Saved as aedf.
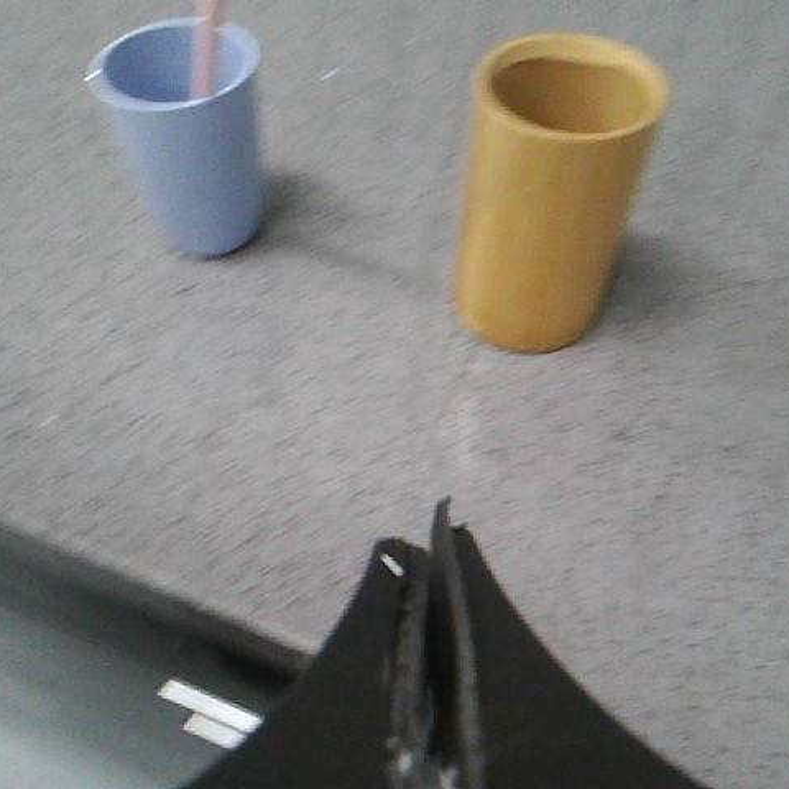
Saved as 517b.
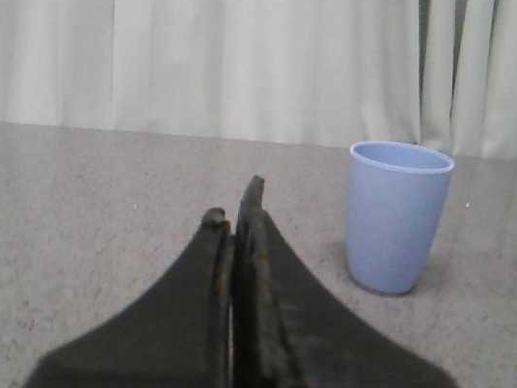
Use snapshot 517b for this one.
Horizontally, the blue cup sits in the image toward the right.
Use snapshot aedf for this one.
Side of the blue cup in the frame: left.
